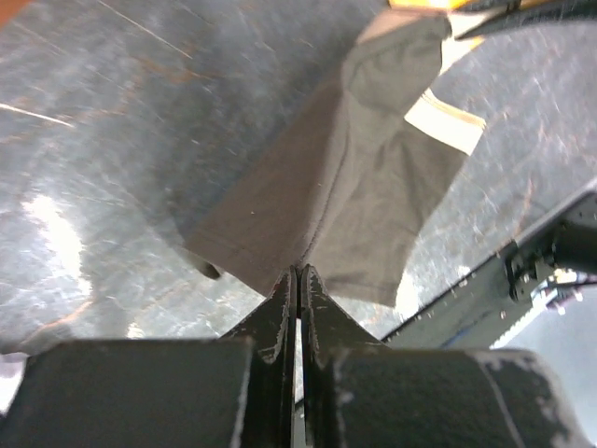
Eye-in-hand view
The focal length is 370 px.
depth difference (the spot at (x=145, y=112) farther than the spot at (x=347, y=417)) - 21.4 cm.
the spot at (x=459, y=195) distance from lens - 39.7 cm.
the spot at (x=464, y=183) z distance from camera - 39.7 cm.
distance camera to the spot at (x=92, y=179) - 23.8 cm.
nearest pick (the spot at (x=138, y=62), the spot at (x=284, y=414)) - The spot at (x=284, y=414).
distance from the spot at (x=464, y=183) to the spot at (x=459, y=195) - 1.4 cm.
Euclidean the spot at (x=145, y=112)–the spot at (x=284, y=414) - 23.5 cm.
